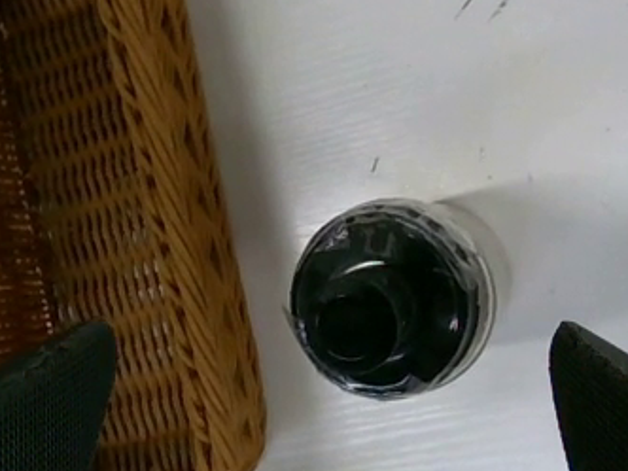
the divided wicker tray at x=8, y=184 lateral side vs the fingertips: left
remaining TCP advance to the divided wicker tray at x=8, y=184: 16.2 cm
